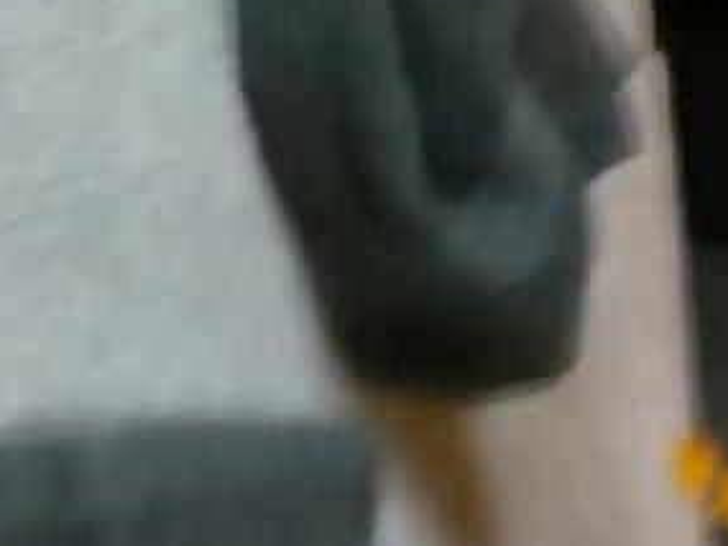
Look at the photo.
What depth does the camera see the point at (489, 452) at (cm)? 54.2
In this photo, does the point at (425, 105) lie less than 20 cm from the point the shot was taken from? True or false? false
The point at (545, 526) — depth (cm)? 57.8
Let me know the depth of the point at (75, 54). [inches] 14.4
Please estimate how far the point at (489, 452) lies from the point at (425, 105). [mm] 173
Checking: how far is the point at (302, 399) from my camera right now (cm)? 43.8
